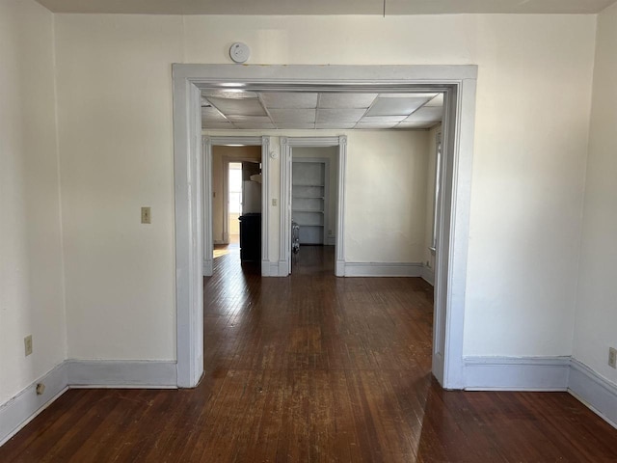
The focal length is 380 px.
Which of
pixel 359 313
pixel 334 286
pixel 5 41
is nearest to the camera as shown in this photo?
pixel 5 41

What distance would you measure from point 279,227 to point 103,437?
4.33 meters

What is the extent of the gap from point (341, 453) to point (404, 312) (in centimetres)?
264

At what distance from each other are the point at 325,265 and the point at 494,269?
15.5 feet

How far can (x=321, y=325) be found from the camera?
393 cm

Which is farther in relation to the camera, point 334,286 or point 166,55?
point 334,286

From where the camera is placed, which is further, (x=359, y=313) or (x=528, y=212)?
(x=359, y=313)

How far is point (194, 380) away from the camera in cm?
263

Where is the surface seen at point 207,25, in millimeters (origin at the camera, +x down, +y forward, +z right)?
(-1313, 2439, -643)

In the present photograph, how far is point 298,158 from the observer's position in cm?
955

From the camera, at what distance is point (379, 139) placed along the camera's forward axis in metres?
6.04

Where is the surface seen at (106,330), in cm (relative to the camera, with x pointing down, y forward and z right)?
(67, 261, -138)

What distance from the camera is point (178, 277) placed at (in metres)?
2.56

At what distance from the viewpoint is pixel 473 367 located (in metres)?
2.63

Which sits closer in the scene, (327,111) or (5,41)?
(5,41)

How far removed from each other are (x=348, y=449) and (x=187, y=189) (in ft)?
5.96

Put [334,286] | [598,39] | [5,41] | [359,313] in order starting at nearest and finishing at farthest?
[5,41] → [598,39] → [359,313] → [334,286]

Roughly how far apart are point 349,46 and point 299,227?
7.51 m

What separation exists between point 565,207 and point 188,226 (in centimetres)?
250

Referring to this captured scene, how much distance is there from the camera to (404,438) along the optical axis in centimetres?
211

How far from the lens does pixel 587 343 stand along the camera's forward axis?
8.16ft

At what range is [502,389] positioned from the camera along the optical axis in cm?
264

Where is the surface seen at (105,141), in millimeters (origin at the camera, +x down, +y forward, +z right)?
(-591, 2506, -1330)
